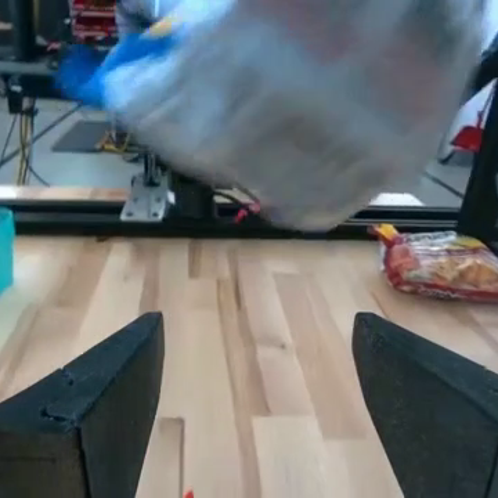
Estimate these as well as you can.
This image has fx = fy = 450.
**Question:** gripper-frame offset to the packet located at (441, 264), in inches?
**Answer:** 7.8 inches to the right, 3.9 inches down, 11.7 inches forward

